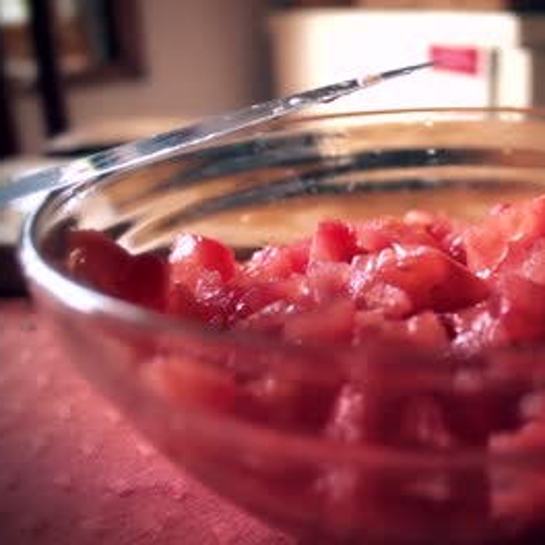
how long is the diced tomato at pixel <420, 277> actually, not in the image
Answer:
1.0 inches
